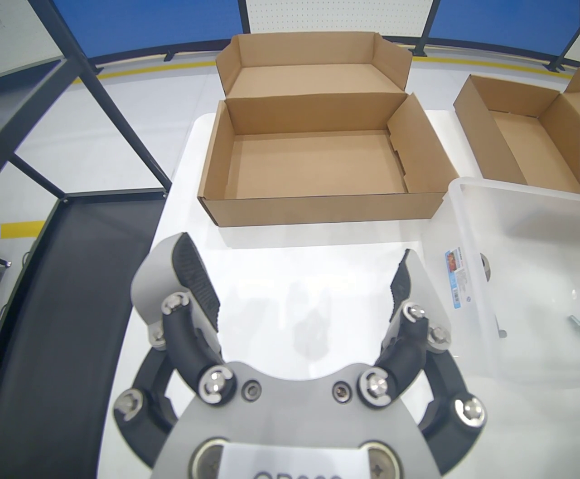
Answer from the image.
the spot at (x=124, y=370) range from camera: 23 centimeters
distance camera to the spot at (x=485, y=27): 136 centimeters
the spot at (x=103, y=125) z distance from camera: 130 centimeters
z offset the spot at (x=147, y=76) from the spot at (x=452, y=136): 117 centimeters
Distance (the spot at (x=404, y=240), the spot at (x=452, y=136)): 26 centimeters
